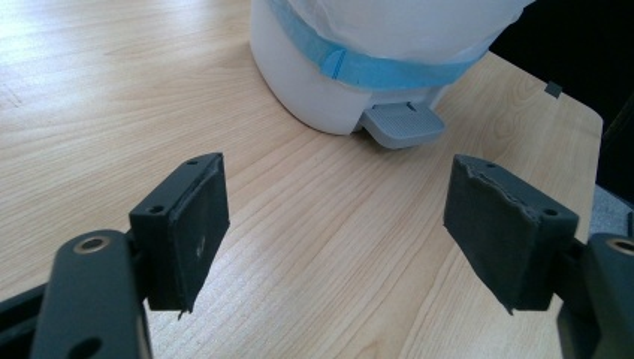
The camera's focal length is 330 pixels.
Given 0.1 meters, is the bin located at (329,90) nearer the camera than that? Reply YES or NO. NO
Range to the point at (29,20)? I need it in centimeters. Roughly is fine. That's 27 centimeters.
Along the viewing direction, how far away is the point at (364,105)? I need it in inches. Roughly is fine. Its depth is about 10 inches.
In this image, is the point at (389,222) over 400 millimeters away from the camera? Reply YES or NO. NO
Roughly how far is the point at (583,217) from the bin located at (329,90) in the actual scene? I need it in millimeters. Straight line: 257 millimeters.
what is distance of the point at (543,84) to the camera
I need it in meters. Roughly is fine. I'd estimate 0.47 meters.
